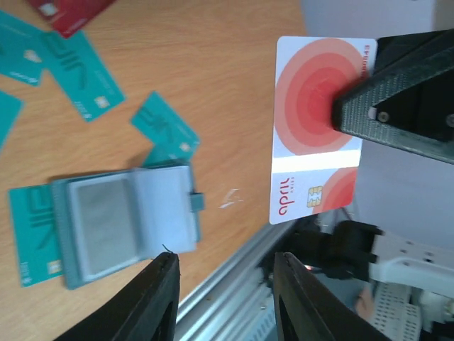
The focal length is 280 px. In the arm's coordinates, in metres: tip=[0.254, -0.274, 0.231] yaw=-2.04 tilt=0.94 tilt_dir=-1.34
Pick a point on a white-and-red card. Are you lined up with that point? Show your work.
White-and-red card: at (316, 158)
Going straight down, the gripper lands at: (49, 219)
Gap right in the picture: about 0.056 m
Gap up in the picture: about 0.043 m
Picture right, in the arm's axes = (cos(yaw), sin(yaw)) = (cos(-2.04), sin(-2.04)) = (-0.452, -0.892)
Picture up, in the arm's axes = (-sin(yaw), cos(yaw)) = (0.892, -0.452)
Move = gap right * picture right + gap up * picture up = 0.056 * (-0.452, -0.892) + 0.043 * (0.892, -0.452) = (0.013, -0.069) m
Target = tip + move = (0.254, -0.274) + (0.013, -0.069) = (0.267, -0.343) m
Distance to move = sqrt(0.013^2 + (-0.069)^2) = 0.070 m
Lined up (within 0.02 m)? 0.070 >= 0.02, so no
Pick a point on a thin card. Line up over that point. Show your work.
Thin card: at (154, 120)
Going straight down, the gripper lands at: (49, 219)
Gap right in the picture: about 0.103 m
Gap up in the picture: about 0.111 m
Picture right, in the arm's axes = (cos(yaw), sin(yaw)) = (cos(-2.04), sin(-2.04)) = (-0.452, -0.892)
Picture up, in the arm's axes = (-sin(yaw), cos(yaw)) = (0.892, -0.452)
Move = gap right * picture right + gap up * picture up = 0.103 * (-0.452, -0.892) + 0.111 * (0.892, -0.452) = (0.052, -0.142) m
Target = tip + move = (0.254, -0.274) + (0.052, -0.142) = (0.306, -0.416) m
Distance to move = sqrt(0.052^2 + (-0.142)^2) = 0.151 m
Lined up before moving (within 0.02 m)? 0.151 >= 0.02, so no
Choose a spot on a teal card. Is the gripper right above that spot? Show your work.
Teal card: at (72, 60)
Going straight down, the gripper lands at: (49, 219)
Gap right in the picture: about 0.009 m
Gap up in the picture: about 0.153 m
Picture right, in the arm's axes = (cos(yaw), sin(yaw)) = (cos(-2.04), sin(-2.04)) = (-0.452, -0.892)
Picture up, in the arm's axes = (-sin(yaw), cos(yaw)) = (0.892, -0.452)
Move = gap right * picture right + gap up * picture up = 0.009 * (-0.452, -0.892) + 0.153 * (0.892, -0.452) = (0.132, -0.077) m
Target = tip + move = (0.254, -0.274) + (0.132, -0.077) = (0.386, -0.351) m
Distance to move = sqrt(0.132^2 + (-0.077)^2) = 0.153 m
Lined up (within 0.02 m)? 0.153 >= 0.02, so no
